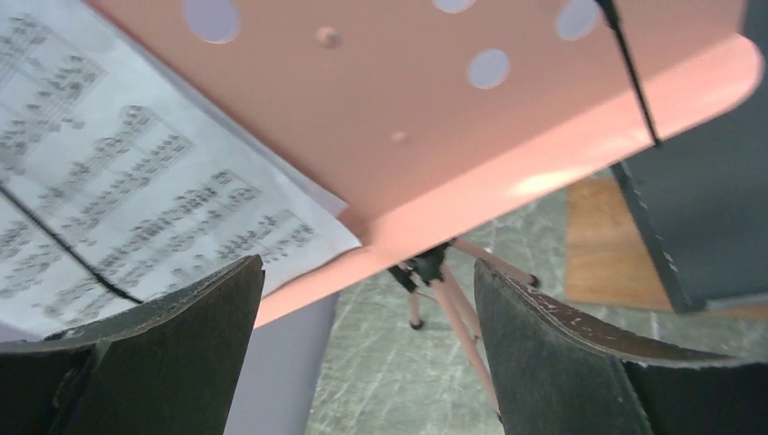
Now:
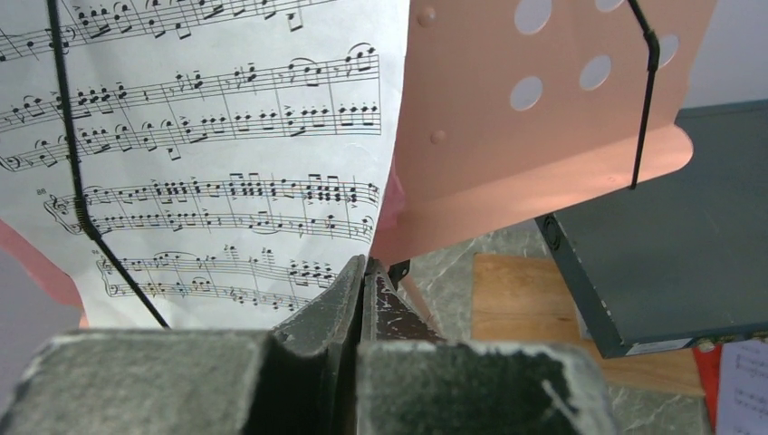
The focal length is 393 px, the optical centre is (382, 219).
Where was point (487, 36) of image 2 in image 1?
[409, 30]
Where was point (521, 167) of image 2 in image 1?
[515, 139]
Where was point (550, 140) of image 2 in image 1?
[542, 105]
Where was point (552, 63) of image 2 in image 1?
[507, 29]
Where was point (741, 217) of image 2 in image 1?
out of view
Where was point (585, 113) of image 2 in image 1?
[581, 65]
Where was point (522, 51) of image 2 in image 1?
[460, 30]
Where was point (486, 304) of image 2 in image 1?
[582, 236]
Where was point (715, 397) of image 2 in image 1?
out of view
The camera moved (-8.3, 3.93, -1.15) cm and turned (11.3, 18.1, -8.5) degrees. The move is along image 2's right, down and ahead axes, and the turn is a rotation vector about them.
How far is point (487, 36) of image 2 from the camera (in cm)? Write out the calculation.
Match in image 1: (409, 30)
Lens distortion: small
Corrected for the turn = (409, 30) rotated by (-11.3, -18.1, 8.5) degrees = (307, 113)
Disparity in x = 307 - 487 = -180 px
Pixels from centre = 307 - 382 = -75 px
Depth = (focal length * move right - pixels from centre * move ahead) / disparity = (393 * (-8.3) - (-75) * (-1.15)) / (-180) = (-3261.9 - 86.25) / (-180) = -3348.15 / (-180) = 18.6 cm
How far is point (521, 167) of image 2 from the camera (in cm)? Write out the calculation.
Match in image 1: (515, 139)
Lens distortion: small
Corrected for the turn = (515, 139) rotated by (-11.3, -18.1, 8.5) degrees = (389, 230)
Disparity in x = 389 - 521 = -132 px
Pixels from centre = 389 - 382 = 7 px
Depth = (focal length * move right - pixels from centre * move ahead) / disparity = (393 * (-8.3) - 7 * (-1.15)) / (-132) = (-3261.9 - (-8.05)) / (-132) = -3253.85 / (-132) = 24.7 cm
